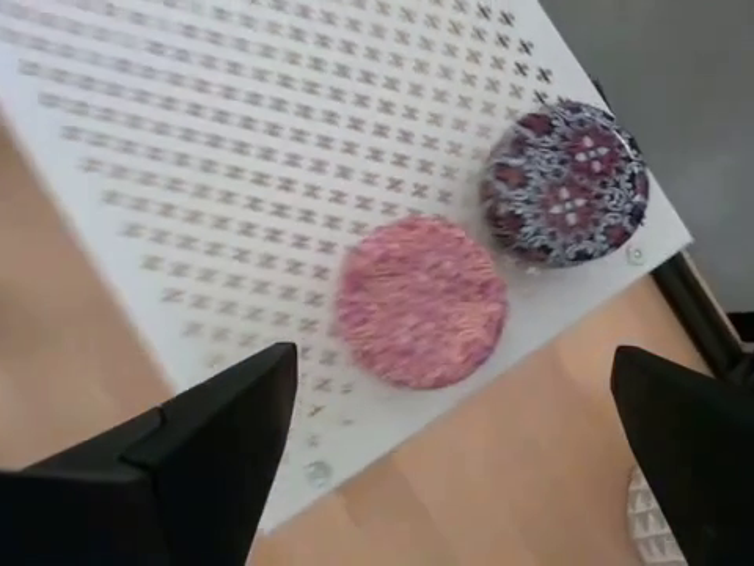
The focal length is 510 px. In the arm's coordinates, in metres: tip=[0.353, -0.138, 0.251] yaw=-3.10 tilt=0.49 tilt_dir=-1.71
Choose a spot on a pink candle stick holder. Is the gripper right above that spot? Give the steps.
Pink candle stick holder: pixel (421, 302)
Spot straight below the gripper: (426, 360)
Offset right in the image ≈ -0.001 m
Offset up in the image ≈ 0.019 m
Image right, in the arm's axes = (cos(yaw), sin(yaw)) = (cos(-3.10), sin(-3.10)) = (-0.999, -0.042)
Image up, in the arm's axes = (-sin(yaw), cos(yaw)) = (0.042, -0.999)
Move = offset right · image right + offset up · image up = -0.001 · (-0.999, -0.042) + 0.019 · (0.042, -0.999) = (0.002, -0.019) m
Goal = tip + move = (0.353, -0.138) + (0.002, -0.019) = (0.355, -0.157) m
Distance to move = √(0.002² + (-0.019)²) = 0.019 m
Lined up (within 0.02 m)? 0.019 < 0.02, so yes
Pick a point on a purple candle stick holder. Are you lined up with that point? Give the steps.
Purple candle stick holder: pixel (567, 183)
Spot straight below the gripper: (426, 360)
Offset right in the image ≈ 0.053 m
Offset up in the image ≈ 0.064 m
Image right, in the arm's axes = (cos(yaw), sin(yaw)) = (cos(-3.10), sin(-3.10)) = (-0.999, -0.042)
Image up, in the arm's axes = (-sin(yaw), cos(yaw)) = (0.042, -0.999)
Move = offset right · image right + offset up · image up = 0.053 · (-0.999, -0.042) + 0.064 · (0.042, -0.999) = (-0.050, -0.066) m
Goal = tip + move = (0.353, -0.138) + (-0.050, -0.066) = (0.303, -0.204) m
Distance to move = √((-0.050)² + (-0.066)²) = 0.083 m
Lined up (within 0.02 m)? 0.083 ≥ 0.02, so no
